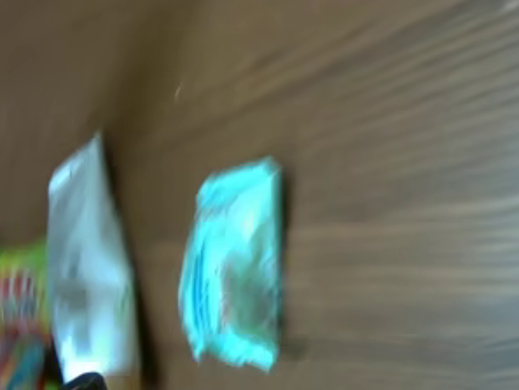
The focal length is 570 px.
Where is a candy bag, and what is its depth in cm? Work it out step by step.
Location: (229, 287)
Edges: (229, 172), (229, 362)
Size in the image = 362 - 172 = 190 px
Actual size ≈ 12.3 cm
Distance = focal length · actual size / size in the image = 570 · 12.3 / 190 = 36.9 cm
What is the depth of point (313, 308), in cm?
36.2
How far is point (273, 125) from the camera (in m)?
0.386
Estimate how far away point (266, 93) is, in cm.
39.1
